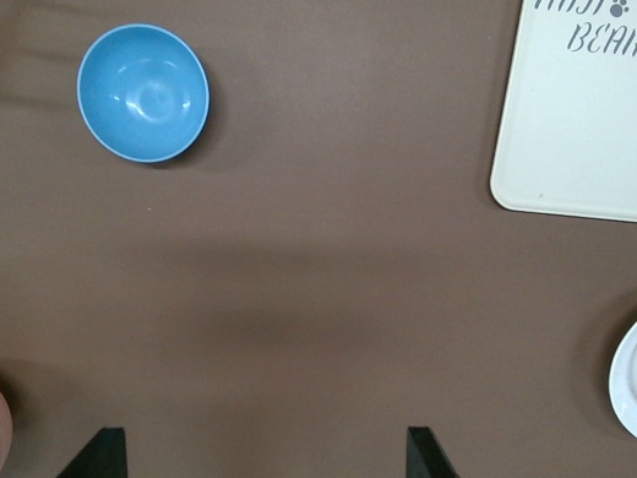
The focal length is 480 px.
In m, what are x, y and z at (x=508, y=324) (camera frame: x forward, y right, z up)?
(0.603, 0.240, -0.108)

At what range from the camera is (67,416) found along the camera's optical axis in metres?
0.607

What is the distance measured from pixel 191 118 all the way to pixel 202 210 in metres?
0.106

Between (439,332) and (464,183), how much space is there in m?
0.188

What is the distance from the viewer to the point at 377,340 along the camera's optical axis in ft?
1.972

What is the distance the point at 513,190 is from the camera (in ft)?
1.864

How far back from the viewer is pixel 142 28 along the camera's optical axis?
477 mm

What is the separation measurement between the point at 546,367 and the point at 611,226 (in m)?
0.193

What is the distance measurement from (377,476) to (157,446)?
0.303m

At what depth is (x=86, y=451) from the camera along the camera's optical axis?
4.99 inches

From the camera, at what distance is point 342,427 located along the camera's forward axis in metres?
0.623

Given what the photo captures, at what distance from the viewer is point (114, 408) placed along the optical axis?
607 millimetres

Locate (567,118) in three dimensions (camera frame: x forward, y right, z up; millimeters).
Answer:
(555, 283, 137)

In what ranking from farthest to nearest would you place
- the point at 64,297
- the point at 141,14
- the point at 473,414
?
the point at 473,414
the point at 64,297
the point at 141,14

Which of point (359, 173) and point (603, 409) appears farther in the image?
point (603, 409)

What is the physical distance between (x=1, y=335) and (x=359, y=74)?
54.7 centimetres

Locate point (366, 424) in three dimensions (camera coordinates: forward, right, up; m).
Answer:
(0.624, 0.064, -0.247)

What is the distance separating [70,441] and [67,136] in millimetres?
403

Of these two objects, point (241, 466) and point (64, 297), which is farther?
point (241, 466)

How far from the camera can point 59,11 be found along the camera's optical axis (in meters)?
0.514

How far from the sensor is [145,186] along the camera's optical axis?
55.3 centimetres

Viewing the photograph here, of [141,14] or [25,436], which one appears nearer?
[141,14]

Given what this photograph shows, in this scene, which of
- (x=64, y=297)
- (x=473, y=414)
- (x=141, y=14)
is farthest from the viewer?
(x=473, y=414)
